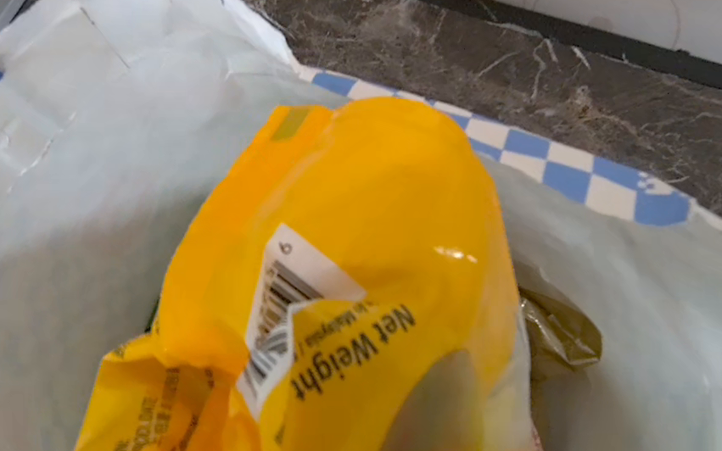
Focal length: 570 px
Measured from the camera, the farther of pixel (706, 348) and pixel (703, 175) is pixel (703, 175).
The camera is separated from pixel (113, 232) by 25.7cm.
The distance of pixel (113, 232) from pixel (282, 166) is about 16.4cm.
